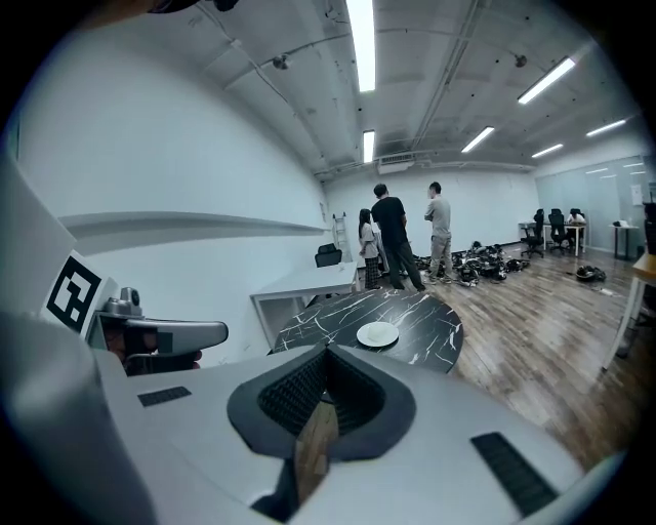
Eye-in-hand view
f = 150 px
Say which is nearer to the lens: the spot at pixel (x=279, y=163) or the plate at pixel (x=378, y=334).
plate at pixel (x=378, y=334)

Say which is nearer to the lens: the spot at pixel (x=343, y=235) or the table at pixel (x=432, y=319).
table at pixel (x=432, y=319)

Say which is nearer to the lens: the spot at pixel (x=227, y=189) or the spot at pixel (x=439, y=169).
spot at pixel (x=227, y=189)

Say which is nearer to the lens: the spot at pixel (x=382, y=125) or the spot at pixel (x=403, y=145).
spot at pixel (x=382, y=125)

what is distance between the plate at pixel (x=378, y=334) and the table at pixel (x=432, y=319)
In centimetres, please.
23

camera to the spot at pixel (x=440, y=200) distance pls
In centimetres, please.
217

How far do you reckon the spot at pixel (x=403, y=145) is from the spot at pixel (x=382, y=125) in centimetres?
117

